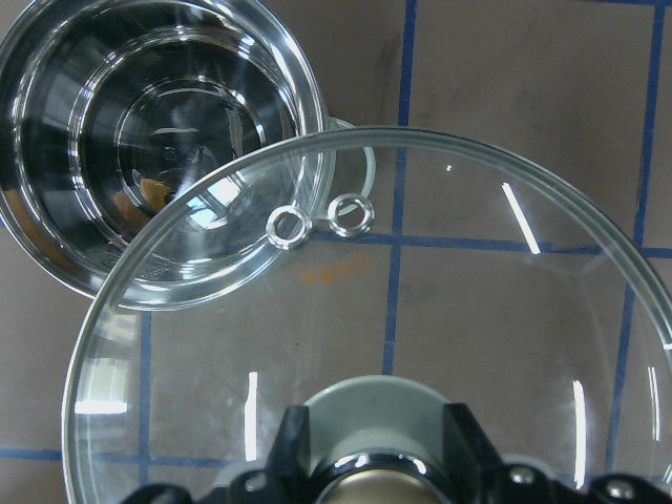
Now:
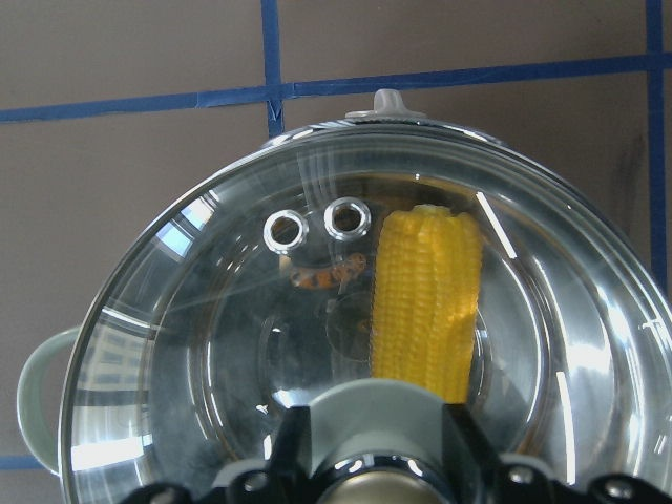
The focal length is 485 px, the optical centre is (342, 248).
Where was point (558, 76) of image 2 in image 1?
out of view
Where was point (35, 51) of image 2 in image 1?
out of view
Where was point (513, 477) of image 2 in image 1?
on the gripper
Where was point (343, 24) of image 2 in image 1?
out of view
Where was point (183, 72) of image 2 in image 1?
out of view
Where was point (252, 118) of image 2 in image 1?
out of view
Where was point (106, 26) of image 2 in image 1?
out of view
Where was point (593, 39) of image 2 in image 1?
out of view
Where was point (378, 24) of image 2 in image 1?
out of view
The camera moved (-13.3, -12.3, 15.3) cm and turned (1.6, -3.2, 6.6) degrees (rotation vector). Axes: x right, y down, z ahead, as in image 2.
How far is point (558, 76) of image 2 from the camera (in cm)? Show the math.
Match in image 1: out of view, so can't triangulate
Estimated depth ≈ 30.3 cm
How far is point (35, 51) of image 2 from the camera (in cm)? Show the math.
Match in image 1: out of view, so can't triangulate
Estimated depth ≈ 31.6 cm
